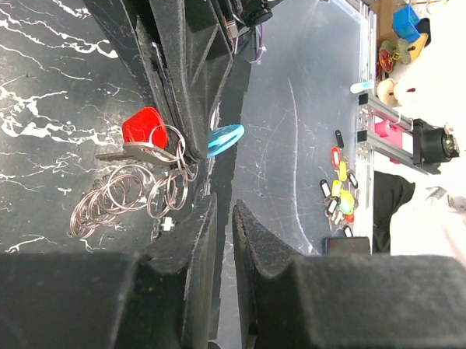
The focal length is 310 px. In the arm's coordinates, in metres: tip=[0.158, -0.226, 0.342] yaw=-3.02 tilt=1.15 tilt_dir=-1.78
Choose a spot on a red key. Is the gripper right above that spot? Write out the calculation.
Red key: at (147, 121)
Where the gripper would land: (81, 210)
Error right in the picture: about -0.035 m (measured in the arm's xy plane; from this camera angle, the point appears right of the landing spot)
Error up in the picture: about 0.037 m
Picture right, in the arm's axes = (cos(yaw), sin(yaw)) = (cos(-3.02), sin(-3.02)) = (-0.993, -0.121)
Picture up, in the arm's axes = (-sin(yaw), cos(yaw)) = (0.121, -0.993)
Move = error right * picture right + error up * picture up = -0.035 * (-0.993, -0.121) + 0.037 * (0.121, -0.993) = (0.039, -0.033) m
Goal = tip + move = (0.158, -0.226) + (0.039, -0.033) = (0.197, -0.259) m
Distance to move = sqrt(0.039^2 + (-0.033)^2) = 0.051 m
Lined up (within 0.02 m)? 0.051 >= 0.02, so no
